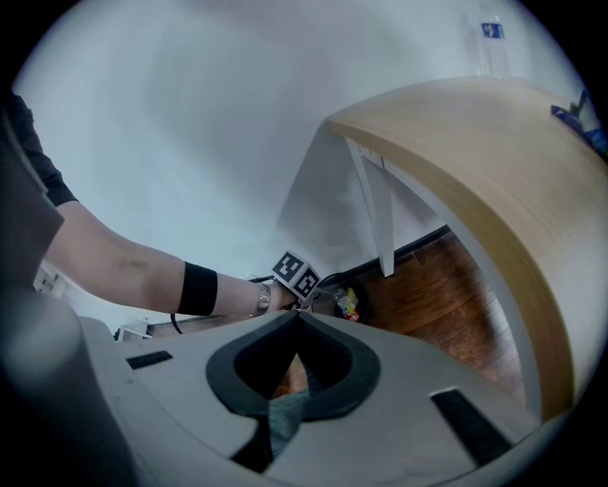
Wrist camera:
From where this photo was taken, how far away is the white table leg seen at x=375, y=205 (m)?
Close to 0.325 metres.
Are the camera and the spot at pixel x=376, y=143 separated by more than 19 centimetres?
No.
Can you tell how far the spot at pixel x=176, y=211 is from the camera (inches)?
I'd say 13.6 inches.
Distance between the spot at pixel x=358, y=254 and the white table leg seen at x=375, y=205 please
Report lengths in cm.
It comes to 33.4 centimetres.
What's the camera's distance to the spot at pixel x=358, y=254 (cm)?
Depth: 61.7 centimetres.
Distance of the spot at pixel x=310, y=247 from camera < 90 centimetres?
Yes.
